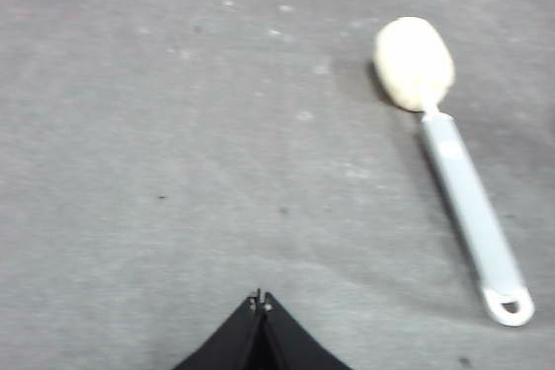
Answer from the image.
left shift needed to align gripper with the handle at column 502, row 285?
Nope

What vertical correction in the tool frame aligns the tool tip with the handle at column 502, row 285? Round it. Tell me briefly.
Move the gripper 4 cm down.

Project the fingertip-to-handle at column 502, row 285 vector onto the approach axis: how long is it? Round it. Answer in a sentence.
The handle at column 502, row 285 lies ahead of the gripper tips, along the gripper axis, by 9 cm.

